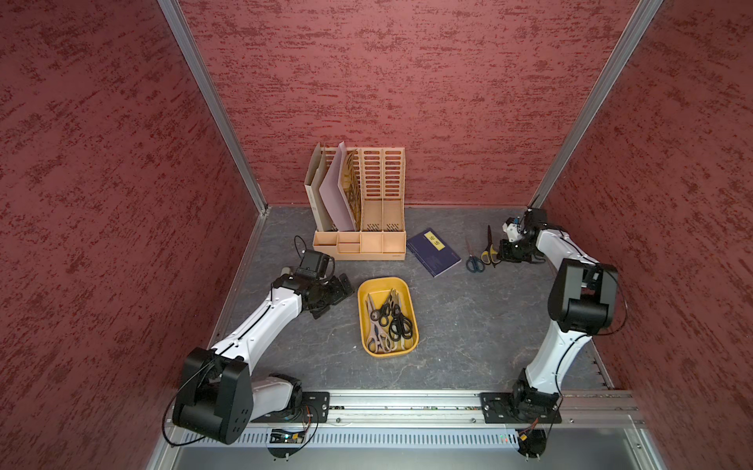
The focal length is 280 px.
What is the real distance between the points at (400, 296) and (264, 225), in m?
0.648
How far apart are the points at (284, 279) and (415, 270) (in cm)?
53.2
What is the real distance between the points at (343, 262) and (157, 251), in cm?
53.6
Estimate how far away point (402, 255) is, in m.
1.033
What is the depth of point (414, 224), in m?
1.174
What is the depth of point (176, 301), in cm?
76.3
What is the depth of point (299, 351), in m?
0.854
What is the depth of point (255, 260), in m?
1.063
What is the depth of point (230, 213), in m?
1.029
